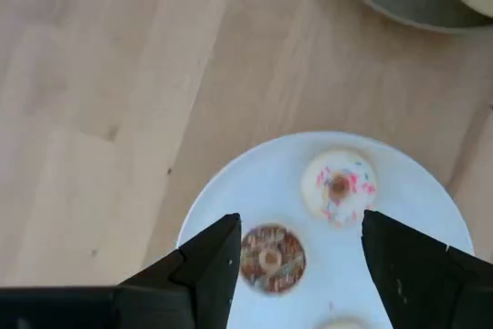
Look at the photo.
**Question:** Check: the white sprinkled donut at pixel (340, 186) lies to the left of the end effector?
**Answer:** Nope

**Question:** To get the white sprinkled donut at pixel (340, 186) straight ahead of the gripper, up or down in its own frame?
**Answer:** Down.

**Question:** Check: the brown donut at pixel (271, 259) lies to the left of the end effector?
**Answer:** Yep

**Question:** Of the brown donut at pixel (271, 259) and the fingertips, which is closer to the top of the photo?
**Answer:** The fingertips.

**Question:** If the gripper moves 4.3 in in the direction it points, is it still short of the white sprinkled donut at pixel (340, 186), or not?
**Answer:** Nope

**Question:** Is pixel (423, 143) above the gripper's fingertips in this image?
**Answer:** Yep.

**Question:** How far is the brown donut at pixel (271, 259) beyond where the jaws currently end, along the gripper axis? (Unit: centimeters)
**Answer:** Approx. 6.6 cm.

